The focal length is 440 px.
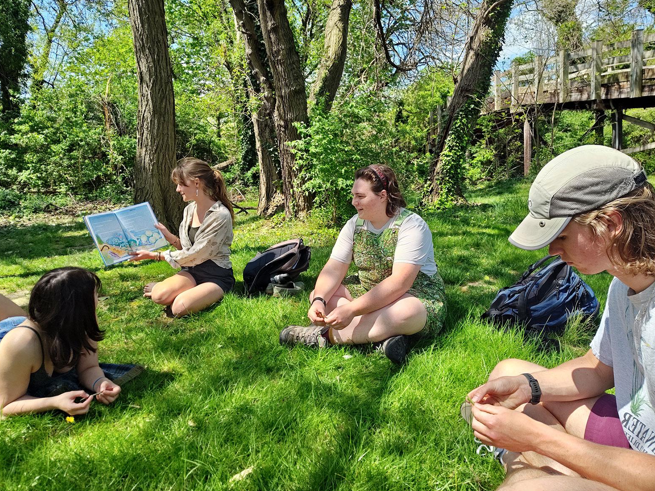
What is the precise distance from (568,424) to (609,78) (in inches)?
515

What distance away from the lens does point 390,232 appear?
326 cm

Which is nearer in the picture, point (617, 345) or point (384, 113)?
point (617, 345)

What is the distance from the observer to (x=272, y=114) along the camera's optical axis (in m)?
8.75

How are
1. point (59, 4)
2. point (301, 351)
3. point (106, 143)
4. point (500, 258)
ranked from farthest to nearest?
point (106, 143)
point (59, 4)
point (500, 258)
point (301, 351)

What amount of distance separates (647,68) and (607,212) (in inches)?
484

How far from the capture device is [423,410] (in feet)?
8.13

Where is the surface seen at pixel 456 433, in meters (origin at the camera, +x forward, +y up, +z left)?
(2.26, -0.97, -0.66)

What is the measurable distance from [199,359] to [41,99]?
14944 mm

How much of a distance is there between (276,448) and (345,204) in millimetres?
5590

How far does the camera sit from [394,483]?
1991 millimetres

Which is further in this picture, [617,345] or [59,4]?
[59,4]

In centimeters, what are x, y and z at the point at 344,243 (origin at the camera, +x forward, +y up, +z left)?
(346, 1, -14)

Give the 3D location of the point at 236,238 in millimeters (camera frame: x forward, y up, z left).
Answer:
(7664, 125, 1573)

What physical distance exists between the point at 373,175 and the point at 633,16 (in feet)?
33.0

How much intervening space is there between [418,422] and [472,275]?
2.80 m

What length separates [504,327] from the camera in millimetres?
3255

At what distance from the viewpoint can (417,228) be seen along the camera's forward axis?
3.16 m

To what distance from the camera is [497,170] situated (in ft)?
49.3

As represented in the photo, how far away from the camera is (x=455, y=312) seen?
3.72m

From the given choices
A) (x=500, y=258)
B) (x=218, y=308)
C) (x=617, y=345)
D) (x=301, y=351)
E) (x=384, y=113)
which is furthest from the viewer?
(x=384, y=113)

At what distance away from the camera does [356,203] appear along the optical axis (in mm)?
3241

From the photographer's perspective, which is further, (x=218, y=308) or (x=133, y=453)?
(x=218, y=308)
